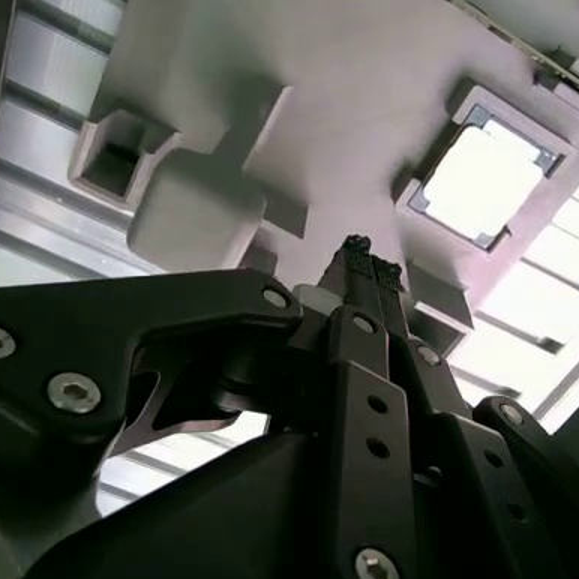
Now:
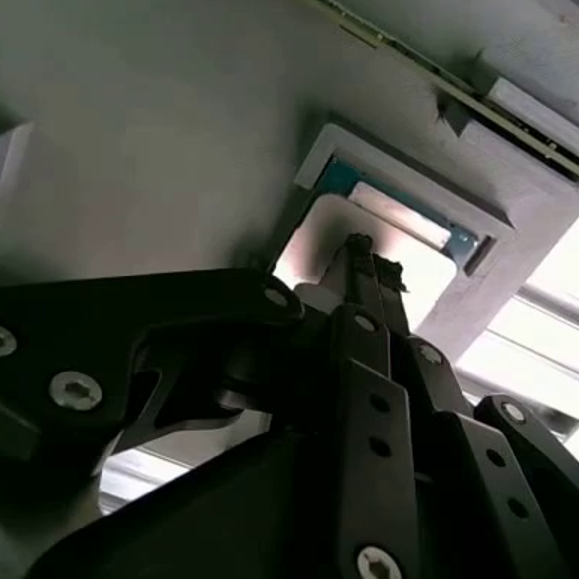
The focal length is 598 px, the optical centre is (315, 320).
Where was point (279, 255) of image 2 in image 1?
[438, 166]
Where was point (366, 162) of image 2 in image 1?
[495, 109]
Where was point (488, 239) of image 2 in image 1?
[560, 156]
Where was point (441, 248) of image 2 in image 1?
[534, 161]
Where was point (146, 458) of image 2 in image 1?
hidden
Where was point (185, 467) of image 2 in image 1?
hidden
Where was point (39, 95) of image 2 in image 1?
[300, 69]
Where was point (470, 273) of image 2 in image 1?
[550, 177]
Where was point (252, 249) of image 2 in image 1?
[413, 167]
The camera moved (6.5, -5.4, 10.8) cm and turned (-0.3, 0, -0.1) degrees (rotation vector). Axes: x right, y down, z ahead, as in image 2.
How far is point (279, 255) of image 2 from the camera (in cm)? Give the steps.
Match in image 1: (438, 166)
Lens distortion: small
With the camera's turn undone = (438, 166) rotated by (0.3, 0, 0.1) degrees = (438, 163)
Disparity in x = 438 - 279 = 159 px
Pixels from centre = 438 - 315 = 123 px
Depth = (focal length * move right - pixels from centre * move ahead) / disparity = (598 * 6.5 - 123 * 10.8) / 159 = (3887 - 1328.4) / 159 = 2558.6 / 159 = 16.1 cm
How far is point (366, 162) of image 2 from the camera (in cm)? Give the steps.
Match in image 1: (495, 109)
Lens distortion: small
With the camera's turn undone = (495, 109) rotated by (0.3, 0, 0.1) degrees = (496, 106)
Disparity in x = 496 - 366 = 130 px
Pixels from centre = 496 - 315 = 181 px
Depth = (focal length * move right - pixels from centre * move ahead) / disparity = (598 * 6.5 - 181 * 10.8) / 130 = (3887 - 1954.8) / 130 = 1932.2 / 130 = 14.9 cm
